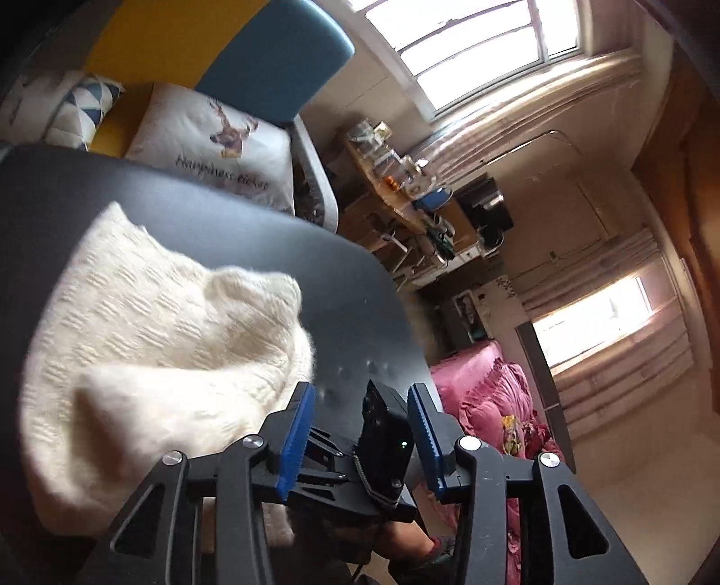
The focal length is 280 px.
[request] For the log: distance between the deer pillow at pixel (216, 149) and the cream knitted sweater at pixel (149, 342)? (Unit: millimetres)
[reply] Around 569 millimetres.
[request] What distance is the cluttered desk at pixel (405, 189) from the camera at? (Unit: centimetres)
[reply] Around 139 centimetres.
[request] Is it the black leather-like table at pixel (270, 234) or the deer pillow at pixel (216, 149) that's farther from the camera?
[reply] The deer pillow.
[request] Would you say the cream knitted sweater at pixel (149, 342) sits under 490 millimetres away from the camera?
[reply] Yes.
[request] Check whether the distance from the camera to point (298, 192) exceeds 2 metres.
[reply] No.
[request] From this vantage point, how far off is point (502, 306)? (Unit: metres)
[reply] Around 2.57 metres.
